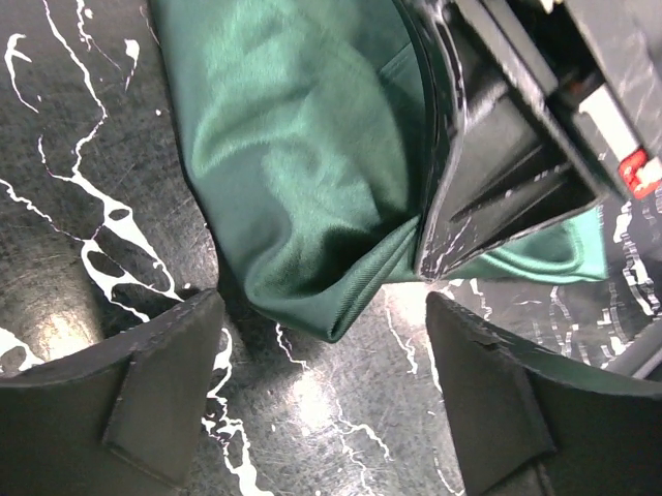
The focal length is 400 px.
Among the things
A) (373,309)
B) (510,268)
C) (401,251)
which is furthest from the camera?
(510,268)

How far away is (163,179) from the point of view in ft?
0.528

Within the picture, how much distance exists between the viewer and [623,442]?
0.182ft

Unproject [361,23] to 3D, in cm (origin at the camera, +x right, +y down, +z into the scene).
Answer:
(1.4, -11.3, 19.8)

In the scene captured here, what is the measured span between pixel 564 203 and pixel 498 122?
0.046 m

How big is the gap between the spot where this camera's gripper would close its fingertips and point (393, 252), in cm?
4.1

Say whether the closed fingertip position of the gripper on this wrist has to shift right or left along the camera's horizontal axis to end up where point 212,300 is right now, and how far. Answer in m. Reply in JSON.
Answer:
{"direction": "left", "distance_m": 0.039}

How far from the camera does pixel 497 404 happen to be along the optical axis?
0.304 ft

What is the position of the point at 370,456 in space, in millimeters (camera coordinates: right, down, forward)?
(19, 99, 194)

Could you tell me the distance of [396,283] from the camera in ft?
0.665

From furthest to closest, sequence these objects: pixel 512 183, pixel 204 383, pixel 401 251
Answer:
1. pixel 401 251
2. pixel 512 183
3. pixel 204 383

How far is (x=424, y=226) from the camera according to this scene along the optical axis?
16.8cm

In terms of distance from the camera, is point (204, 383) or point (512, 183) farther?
point (512, 183)

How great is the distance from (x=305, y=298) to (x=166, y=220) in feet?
0.210

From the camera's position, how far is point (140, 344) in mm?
92

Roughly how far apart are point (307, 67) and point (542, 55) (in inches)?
3.98

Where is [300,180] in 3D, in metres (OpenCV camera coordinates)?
(-0.014, -0.031, 0.176)

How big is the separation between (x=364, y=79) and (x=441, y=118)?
7.3 centimetres

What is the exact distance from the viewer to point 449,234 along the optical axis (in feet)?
0.559

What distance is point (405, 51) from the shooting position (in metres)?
0.206

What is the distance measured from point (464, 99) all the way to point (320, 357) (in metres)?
0.122

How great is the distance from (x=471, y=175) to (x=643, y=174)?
5.4cm

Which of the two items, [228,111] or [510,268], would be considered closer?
[228,111]

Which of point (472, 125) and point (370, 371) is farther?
point (370, 371)

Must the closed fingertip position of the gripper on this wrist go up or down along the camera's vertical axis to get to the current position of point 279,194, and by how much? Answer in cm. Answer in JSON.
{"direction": "up", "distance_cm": 4.3}

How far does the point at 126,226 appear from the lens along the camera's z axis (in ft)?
0.509

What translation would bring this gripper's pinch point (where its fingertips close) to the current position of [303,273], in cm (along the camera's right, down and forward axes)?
(-1.0, -1.0, 2.3)
